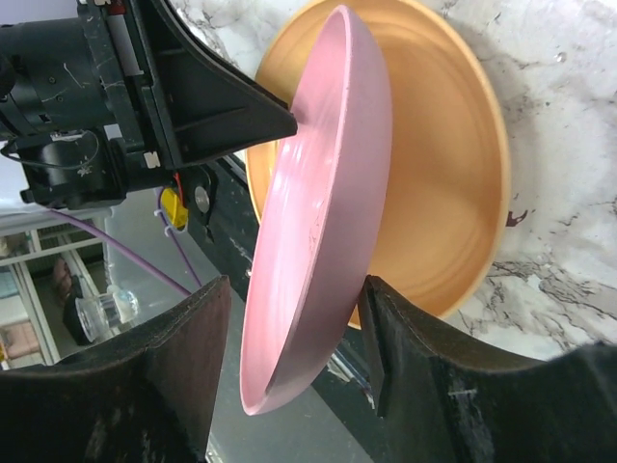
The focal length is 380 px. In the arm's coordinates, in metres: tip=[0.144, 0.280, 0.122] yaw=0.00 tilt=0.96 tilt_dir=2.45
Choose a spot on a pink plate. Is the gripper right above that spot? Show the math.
Pink plate: pixel (296, 347)
Spot straight below the gripper: (435, 228)
Offset right in the picture ≈ 0.025 m, ignoring height (the point only appears left of the landing spot because of the viewpoint)
Offset up in the picture ≈ -0.007 m
Picture right, in the arm's axes = (cos(yaw), sin(yaw)) = (cos(0.00), sin(0.00)) = (1.000, 0.000)
Picture up, in the arm's axes = (-sin(yaw), cos(yaw)) = (0.000, 1.000)
Move = offset right * picture right + offset up * picture up = 0.025 * (1.000, 0.000) + (-0.007) * (0.000, 1.000) = (0.025, -0.007) m
New position = tip + move = (0.144, 0.280) + (0.025, -0.007) = (0.169, 0.273) m
Length of the move = sqrt(0.025^2 + (-0.007)^2) = 0.026 m
Lined up (within 0.02 m)? 0.026 >= 0.02, so no
